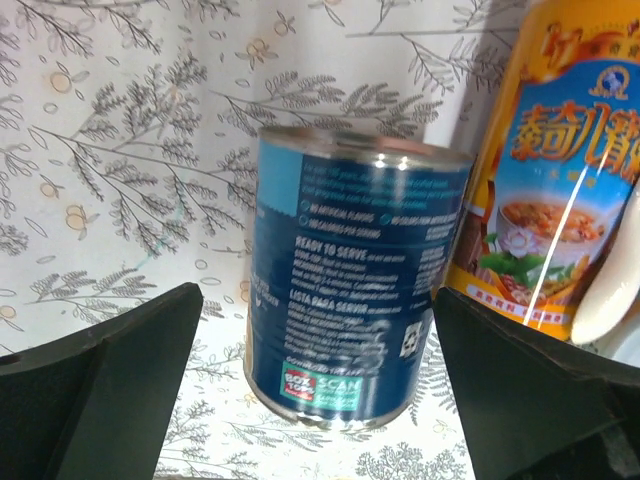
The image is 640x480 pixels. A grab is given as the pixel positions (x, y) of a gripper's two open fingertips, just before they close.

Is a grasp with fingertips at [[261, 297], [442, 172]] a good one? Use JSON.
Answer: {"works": false, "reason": "too_narrow"}

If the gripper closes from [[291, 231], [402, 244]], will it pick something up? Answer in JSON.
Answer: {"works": false, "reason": "too_narrow"}

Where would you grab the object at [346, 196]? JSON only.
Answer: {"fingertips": [[234, 266], [444, 289]]}

